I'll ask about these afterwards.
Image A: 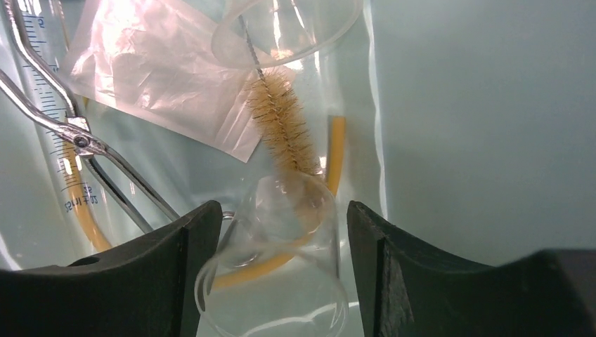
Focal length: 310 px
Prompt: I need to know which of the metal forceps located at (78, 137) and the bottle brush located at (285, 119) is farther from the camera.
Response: bottle brush

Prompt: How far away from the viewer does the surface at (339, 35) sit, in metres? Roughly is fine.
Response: 0.16

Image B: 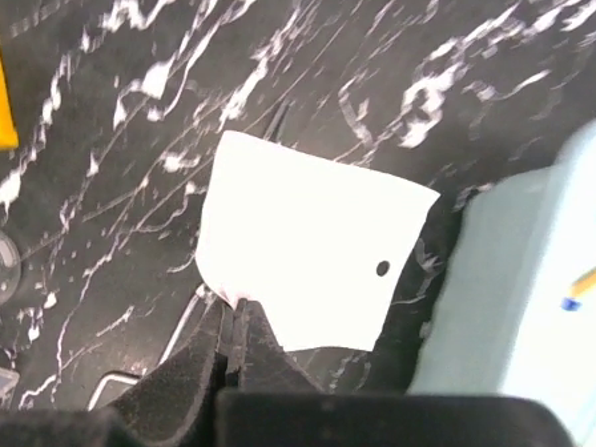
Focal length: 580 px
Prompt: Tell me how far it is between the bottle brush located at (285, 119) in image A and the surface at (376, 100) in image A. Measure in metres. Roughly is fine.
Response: 0.05

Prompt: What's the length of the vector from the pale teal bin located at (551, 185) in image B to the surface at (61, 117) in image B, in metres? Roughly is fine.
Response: 0.26

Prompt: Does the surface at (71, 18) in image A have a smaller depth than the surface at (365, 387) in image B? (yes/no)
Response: yes

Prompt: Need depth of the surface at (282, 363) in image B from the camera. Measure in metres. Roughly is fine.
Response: 0.10

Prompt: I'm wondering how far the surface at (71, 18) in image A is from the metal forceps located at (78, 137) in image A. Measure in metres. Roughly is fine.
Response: 0.05

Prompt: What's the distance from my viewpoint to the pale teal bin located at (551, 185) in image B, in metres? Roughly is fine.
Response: 0.22

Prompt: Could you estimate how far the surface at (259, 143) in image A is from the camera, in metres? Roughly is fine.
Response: 0.17

